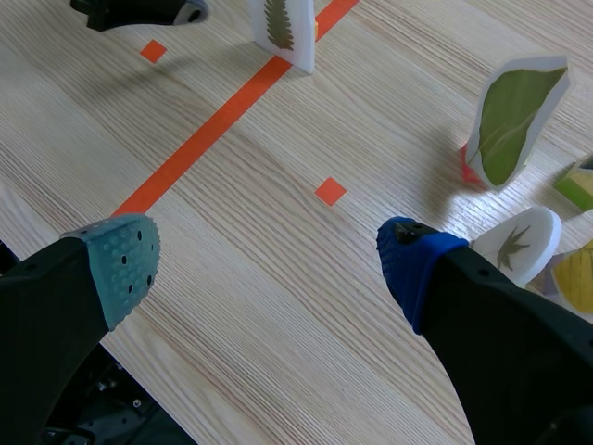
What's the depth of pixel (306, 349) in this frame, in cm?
28.0 centimetres
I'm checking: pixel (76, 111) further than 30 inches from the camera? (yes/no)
no
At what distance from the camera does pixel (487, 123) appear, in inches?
10.5 inches
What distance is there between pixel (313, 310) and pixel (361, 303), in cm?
3.9 centimetres
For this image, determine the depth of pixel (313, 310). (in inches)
11.4 inches
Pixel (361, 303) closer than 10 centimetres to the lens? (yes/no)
no
